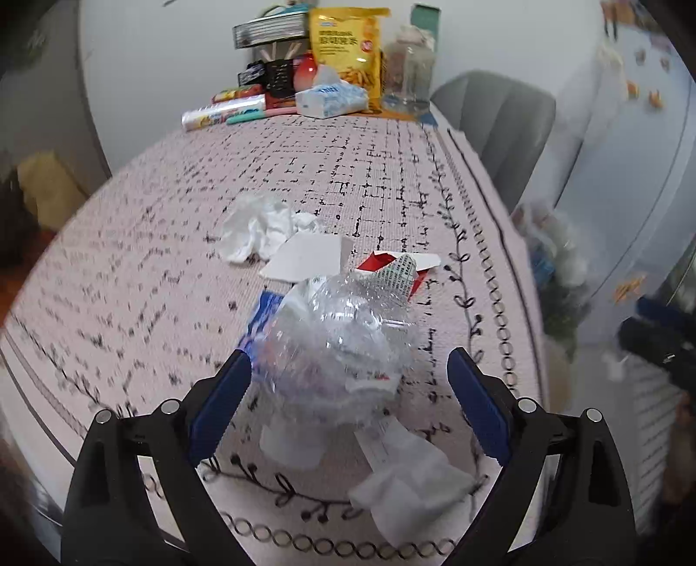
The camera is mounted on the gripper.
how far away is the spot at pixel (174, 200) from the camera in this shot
0.275 metres.
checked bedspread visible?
No.
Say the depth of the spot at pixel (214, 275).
0.198 metres.
